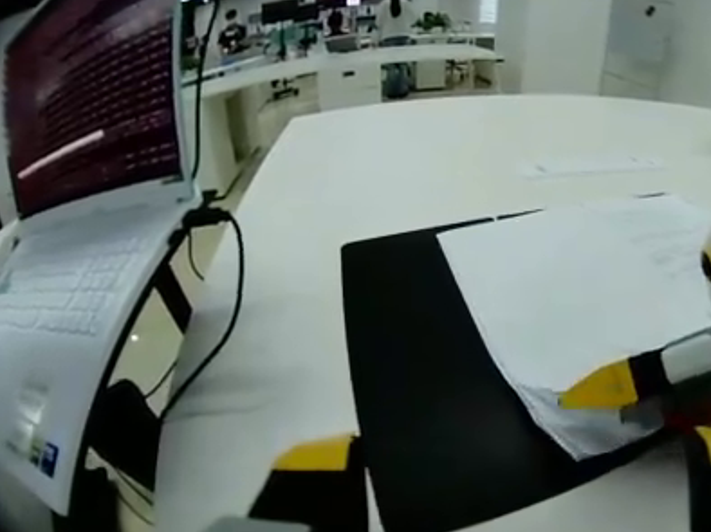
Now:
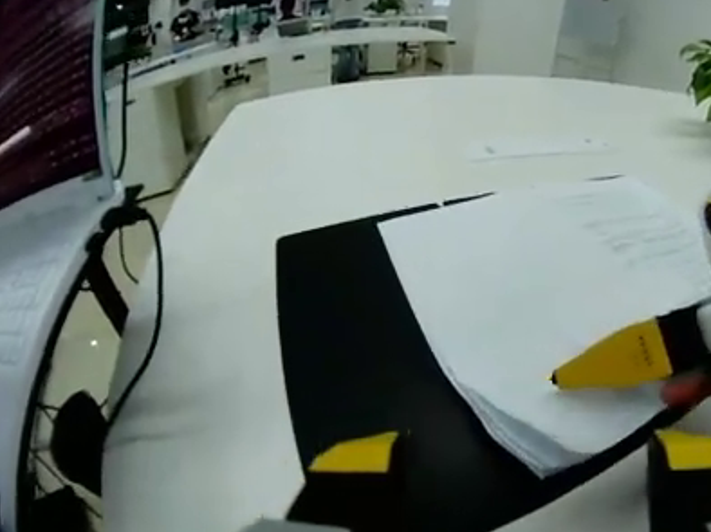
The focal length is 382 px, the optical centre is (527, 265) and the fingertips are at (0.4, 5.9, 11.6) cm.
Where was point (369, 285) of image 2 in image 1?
[428, 290]
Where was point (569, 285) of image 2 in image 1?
[613, 295]
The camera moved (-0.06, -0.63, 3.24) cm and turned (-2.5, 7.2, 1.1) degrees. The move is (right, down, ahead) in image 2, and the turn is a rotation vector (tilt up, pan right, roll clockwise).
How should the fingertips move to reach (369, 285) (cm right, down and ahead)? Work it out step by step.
Match in image 1: (428, 290)
Lens distortion: small
With the camera's turn undone = (428, 290) rotated by (2.5, -7.2, -1.1) degrees = (375, 276)
Disparity in y = 276 - 285 = -9 px, too small to triangulate
Depth ≈ 30.4 cm
Right of the camera ≈ -13.5 cm
Down from the camera ≈ 1.7 cm
From the fingertips = (right, down, depth) - fingertips = (-13.5, 1.7, 30.4) - (0.4, 5.9, 11.6) = (-13.9, -4.2, 18.8) cm
Between the fingers? no
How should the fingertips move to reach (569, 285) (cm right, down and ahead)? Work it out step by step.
Match in image 1: (613, 295)
Lens distortion: small
With the camera's turn undone = (613, 295) rotated by (2.5, -7.2, -1.1) degrees = (564, 277)
Disparity in y = 277 - 285 = -8 px, too small to triangulate
Depth ≈ 33.2 cm
Right of the camera = (x - centre x) * depth / focal length = (569 - 527) * 33.2 / 382 = 3.7 cm
Down from the camera = (y - centre y) * depth / focal length = (285 - 265) * 33.2 / 382 = 1.7 cm
From the fingertips = (right, down, depth) - fingertips = (3.7, 1.7, 33.2) - (0.4, 5.9, 11.6) = (3.3, -4.2, 21.6) cm
Between the fingers? no
